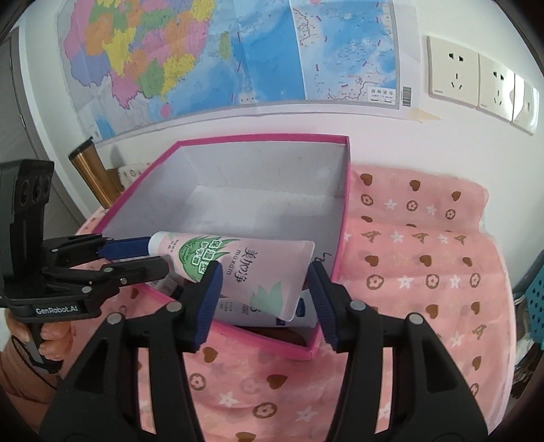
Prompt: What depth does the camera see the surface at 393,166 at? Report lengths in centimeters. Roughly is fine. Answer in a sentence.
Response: Relative to the camera, the surface at 393,166 sits at a depth of 27 centimeters.

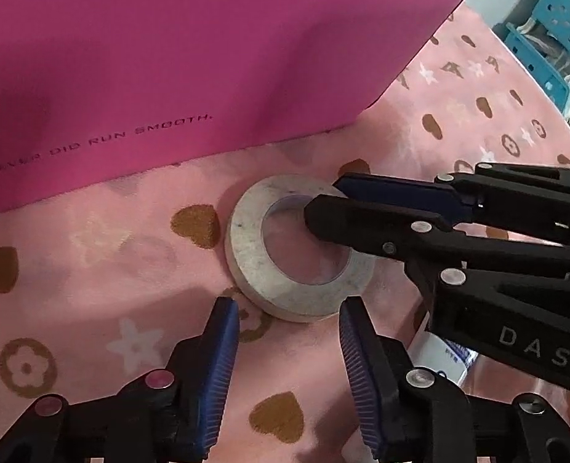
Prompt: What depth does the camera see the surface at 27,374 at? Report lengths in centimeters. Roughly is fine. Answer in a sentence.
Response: Relative to the camera, the surface at 27,374 sits at a depth of 10 centimeters.

